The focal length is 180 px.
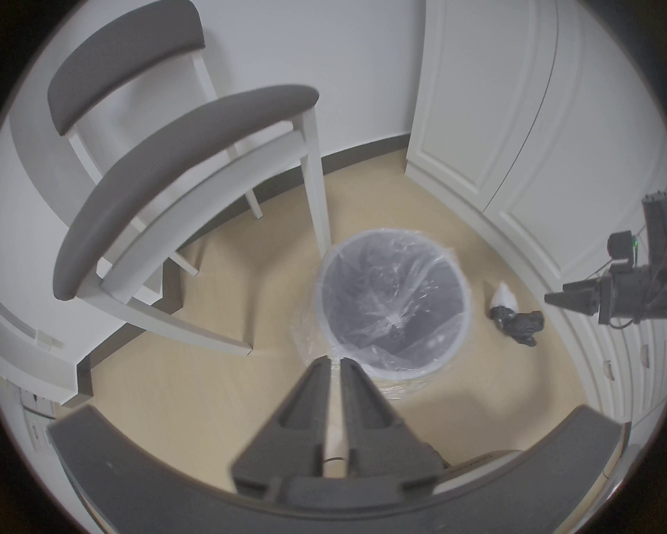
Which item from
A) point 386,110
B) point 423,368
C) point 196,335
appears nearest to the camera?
point 423,368

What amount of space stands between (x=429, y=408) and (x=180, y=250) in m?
1.03

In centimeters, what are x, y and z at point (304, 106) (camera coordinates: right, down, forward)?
(-3.4, -18.5, 16.1)

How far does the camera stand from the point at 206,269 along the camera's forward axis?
569 millimetres

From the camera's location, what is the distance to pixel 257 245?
0.60 metres

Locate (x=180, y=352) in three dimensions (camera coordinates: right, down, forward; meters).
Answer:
(-0.483, 0.266, 0.421)

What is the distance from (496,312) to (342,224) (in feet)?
1.86

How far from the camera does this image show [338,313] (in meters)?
0.27

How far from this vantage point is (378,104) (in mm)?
630

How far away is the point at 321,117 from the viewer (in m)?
0.58

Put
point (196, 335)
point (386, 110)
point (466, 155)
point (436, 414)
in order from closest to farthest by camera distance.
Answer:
1. point (196, 335)
2. point (436, 414)
3. point (466, 155)
4. point (386, 110)

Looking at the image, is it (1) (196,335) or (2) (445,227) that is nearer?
(1) (196,335)

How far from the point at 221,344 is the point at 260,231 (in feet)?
1.44

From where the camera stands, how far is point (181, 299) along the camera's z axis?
504mm

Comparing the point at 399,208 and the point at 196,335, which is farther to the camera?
the point at 399,208

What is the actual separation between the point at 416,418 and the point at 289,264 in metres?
0.55

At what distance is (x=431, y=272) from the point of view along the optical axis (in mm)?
275

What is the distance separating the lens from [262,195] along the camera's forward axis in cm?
70.2

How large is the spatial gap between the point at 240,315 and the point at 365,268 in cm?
39.4

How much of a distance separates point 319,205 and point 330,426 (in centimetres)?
48.9

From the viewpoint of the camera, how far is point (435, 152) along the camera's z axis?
0.56m

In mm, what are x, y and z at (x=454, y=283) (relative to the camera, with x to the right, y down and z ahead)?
(187, 25, 248)

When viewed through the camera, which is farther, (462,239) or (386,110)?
(386,110)
